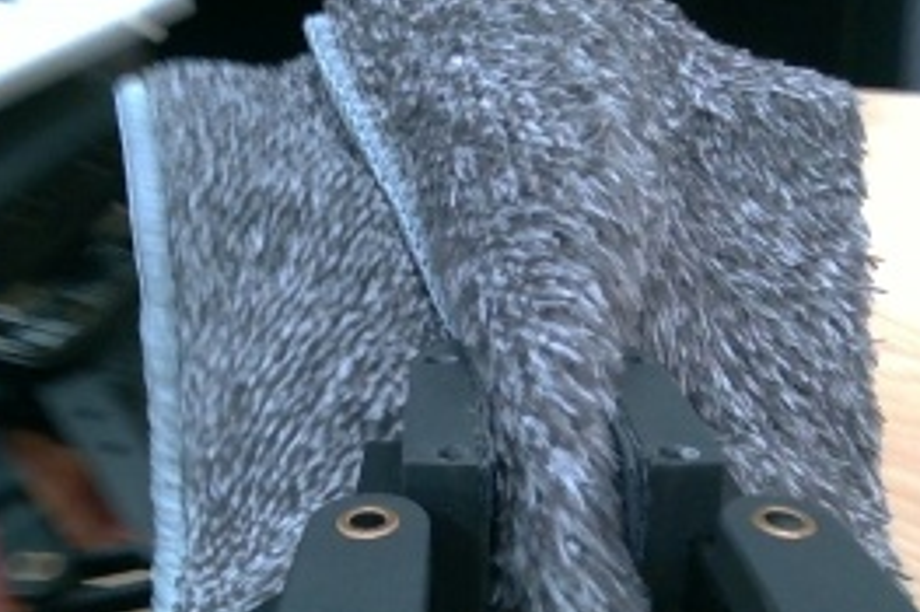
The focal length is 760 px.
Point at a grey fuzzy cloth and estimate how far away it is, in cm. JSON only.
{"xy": [533, 180], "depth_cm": 11.1}
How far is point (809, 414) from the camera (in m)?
0.122
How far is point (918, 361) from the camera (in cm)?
31.7
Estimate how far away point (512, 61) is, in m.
0.134
